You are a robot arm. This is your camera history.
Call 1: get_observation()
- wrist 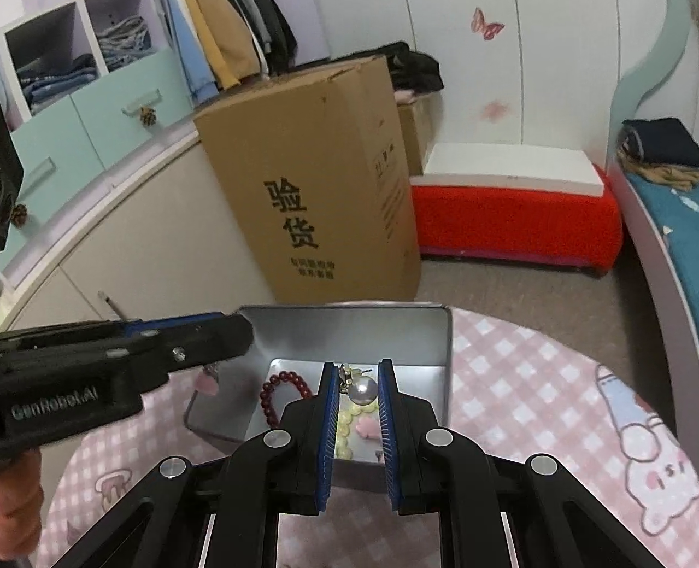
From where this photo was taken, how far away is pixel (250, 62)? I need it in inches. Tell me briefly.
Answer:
I'd say 34.1 inches.
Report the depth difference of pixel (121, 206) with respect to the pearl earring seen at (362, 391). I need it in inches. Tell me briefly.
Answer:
Pixel (121, 206) is farther by 20.0 inches.
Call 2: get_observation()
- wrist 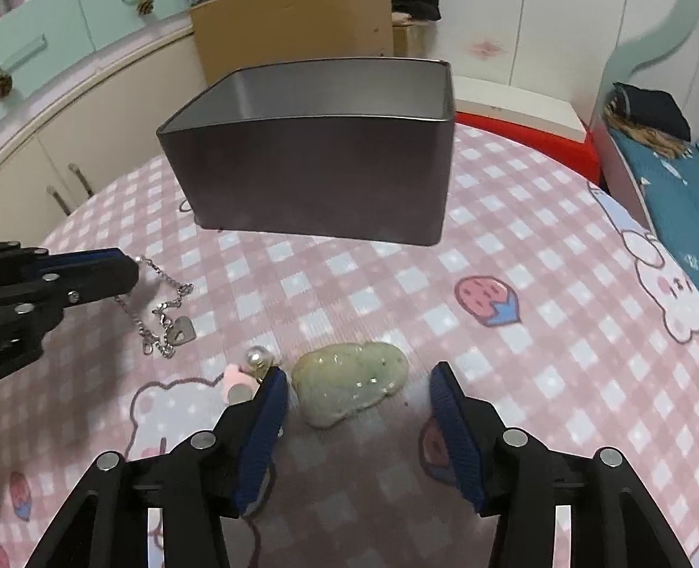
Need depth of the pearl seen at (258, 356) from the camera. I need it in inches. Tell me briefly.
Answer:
Approximately 5.2 inches.
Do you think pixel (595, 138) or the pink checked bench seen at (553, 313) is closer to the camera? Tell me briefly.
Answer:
The pink checked bench seen at (553, 313) is closer to the camera.
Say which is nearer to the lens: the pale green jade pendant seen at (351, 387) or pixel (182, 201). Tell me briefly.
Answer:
The pale green jade pendant seen at (351, 387) is nearer the lens.
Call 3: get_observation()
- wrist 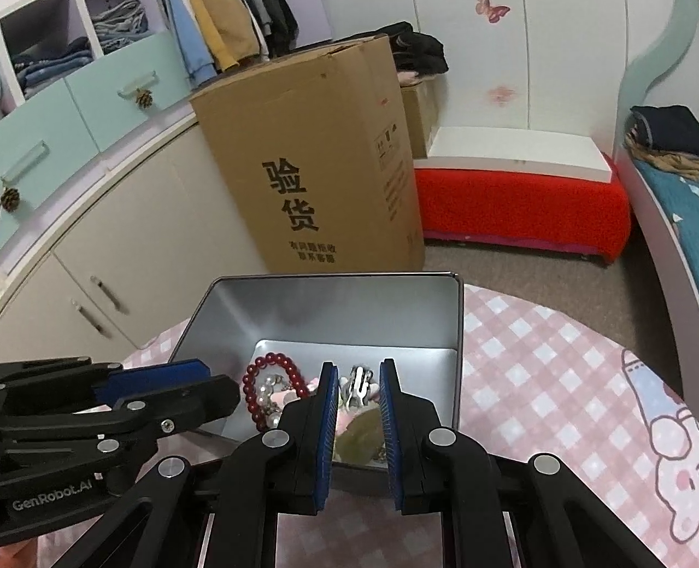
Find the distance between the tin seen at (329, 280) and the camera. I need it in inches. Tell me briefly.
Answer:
Approximately 6.8 inches.
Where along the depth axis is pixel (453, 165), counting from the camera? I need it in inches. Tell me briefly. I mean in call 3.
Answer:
41.1 inches from the camera.
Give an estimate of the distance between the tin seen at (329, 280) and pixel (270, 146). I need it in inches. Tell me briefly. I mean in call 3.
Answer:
I'd say 26.7 inches.
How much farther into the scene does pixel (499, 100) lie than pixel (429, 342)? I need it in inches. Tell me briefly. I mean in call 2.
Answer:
I'd say 33.5 inches.
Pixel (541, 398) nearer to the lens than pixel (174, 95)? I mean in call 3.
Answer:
yes
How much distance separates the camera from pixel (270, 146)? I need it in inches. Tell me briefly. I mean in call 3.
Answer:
It's roughly 29.2 inches from the lens.
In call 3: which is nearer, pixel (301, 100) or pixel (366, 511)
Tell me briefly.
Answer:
Pixel (366, 511), by the look of it.
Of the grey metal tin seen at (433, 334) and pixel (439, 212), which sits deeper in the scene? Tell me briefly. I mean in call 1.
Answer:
The more distant is pixel (439, 212).
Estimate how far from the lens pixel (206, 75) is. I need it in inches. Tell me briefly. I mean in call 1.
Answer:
Roughly 30.9 inches from the viewpoint.
